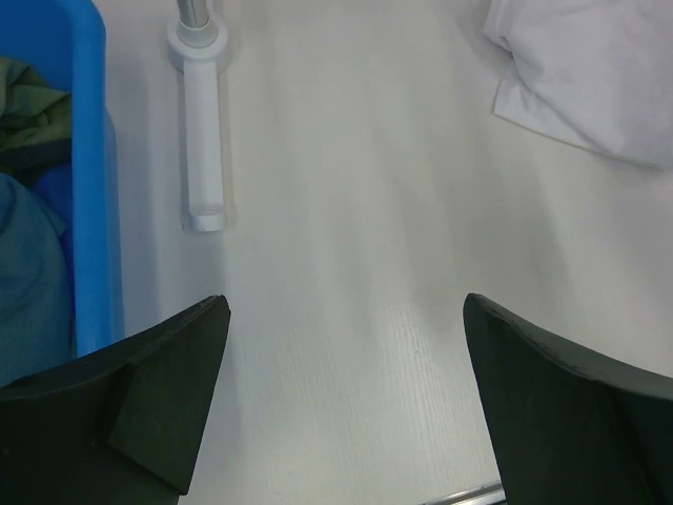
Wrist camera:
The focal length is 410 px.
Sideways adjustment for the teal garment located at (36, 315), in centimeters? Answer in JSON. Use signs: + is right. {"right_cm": -22.7}
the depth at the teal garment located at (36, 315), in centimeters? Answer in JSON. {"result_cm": 29.9}
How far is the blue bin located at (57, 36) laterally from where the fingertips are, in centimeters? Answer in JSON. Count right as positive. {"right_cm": -20.0}
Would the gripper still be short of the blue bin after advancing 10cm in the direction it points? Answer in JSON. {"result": true}
